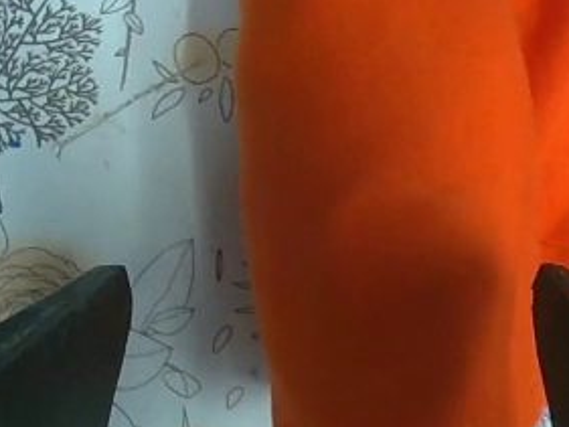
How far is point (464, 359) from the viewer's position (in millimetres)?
154

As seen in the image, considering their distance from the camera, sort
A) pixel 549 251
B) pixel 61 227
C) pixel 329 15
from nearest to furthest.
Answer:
pixel 329 15, pixel 61 227, pixel 549 251

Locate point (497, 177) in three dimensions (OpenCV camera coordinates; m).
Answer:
(0.042, -0.007, 0.156)

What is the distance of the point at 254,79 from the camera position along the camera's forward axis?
16.2 centimetres

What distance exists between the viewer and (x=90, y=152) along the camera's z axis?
19.5cm

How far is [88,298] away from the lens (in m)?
0.127

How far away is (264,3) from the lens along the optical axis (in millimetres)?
159

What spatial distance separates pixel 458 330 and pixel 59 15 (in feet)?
0.387

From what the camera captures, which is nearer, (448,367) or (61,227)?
(448,367)

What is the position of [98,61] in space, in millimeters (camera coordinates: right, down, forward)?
(-45, -37, 194)

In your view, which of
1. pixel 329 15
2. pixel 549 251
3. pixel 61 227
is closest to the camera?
pixel 329 15

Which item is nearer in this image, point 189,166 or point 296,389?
point 296,389

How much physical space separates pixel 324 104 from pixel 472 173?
32 millimetres

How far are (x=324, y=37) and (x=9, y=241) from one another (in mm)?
91

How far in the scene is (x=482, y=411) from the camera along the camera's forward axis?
0.508 ft

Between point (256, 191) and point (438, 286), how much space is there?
0.042 meters

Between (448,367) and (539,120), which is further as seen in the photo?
(539,120)

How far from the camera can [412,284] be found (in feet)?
0.504

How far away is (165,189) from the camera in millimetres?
200

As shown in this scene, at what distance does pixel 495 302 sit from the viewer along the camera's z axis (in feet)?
0.504

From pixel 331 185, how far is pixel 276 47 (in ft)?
0.096

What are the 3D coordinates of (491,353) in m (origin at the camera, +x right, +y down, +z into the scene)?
(0.040, 0.027, 0.154)

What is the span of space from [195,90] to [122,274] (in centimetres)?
6.8
